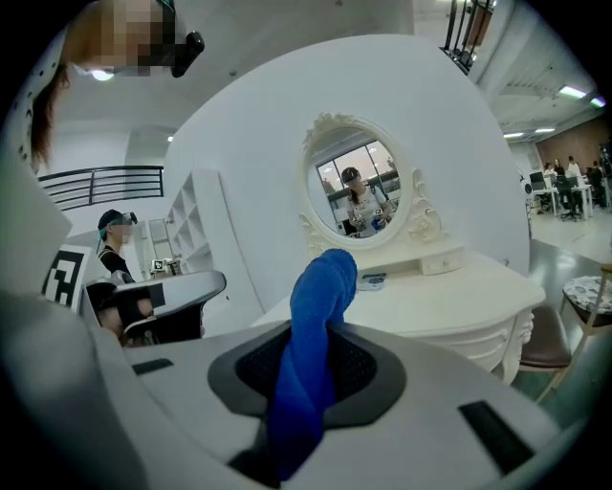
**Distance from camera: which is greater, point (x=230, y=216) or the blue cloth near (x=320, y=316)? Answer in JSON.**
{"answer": "point (x=230, y=216)"}

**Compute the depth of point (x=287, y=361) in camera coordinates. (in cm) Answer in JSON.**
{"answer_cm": 8.0}

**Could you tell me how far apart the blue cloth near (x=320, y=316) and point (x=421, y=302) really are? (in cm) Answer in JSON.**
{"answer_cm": 42.3}

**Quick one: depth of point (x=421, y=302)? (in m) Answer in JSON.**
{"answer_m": 0.344}

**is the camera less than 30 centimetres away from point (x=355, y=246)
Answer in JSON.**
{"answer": false}

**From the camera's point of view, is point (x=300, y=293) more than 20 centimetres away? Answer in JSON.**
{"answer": false}

